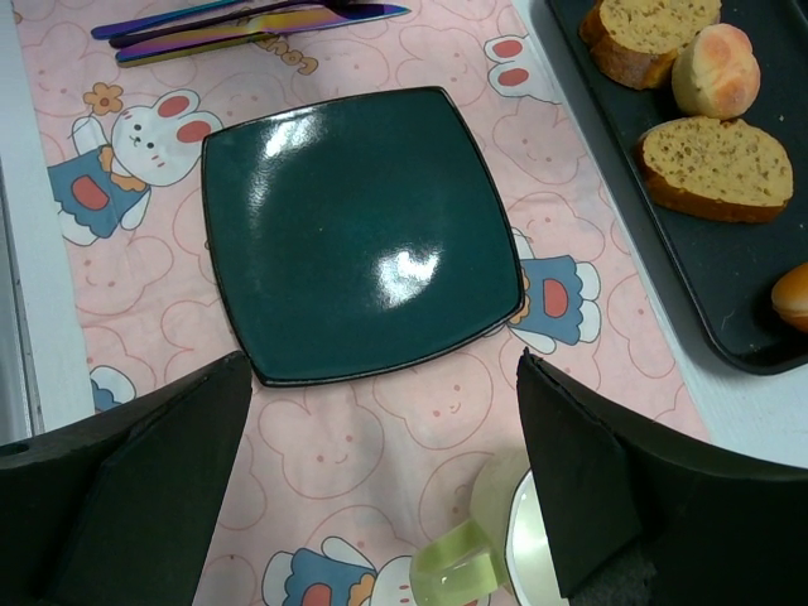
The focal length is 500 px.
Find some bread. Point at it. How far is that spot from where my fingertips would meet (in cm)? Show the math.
Where the fingertips would meet: pixel (383, 365), depth: about 14.9 cm
Bread: pixel (713, 169), depth: about 33.9 cm
Ahead = object depth - fingertip depth = 33.9 - 14.9 = 19.0 cm
Right of the fingertips: about 22.1 cm
Down from the fingertips: about -11.4 cm
Distance = sqrt(ahead^2 + right^2 + down^2) = sqrt(19.0^2 + 22.1^2 + (-11.4)^2) = 31.3 cm
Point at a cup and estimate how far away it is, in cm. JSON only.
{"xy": [498, 549], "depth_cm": 19.3}
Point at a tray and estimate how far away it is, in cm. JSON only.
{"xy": [727, 265], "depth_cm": 34.5}
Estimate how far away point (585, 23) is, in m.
0.376
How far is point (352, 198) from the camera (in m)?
0.318
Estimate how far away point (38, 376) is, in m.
0.296
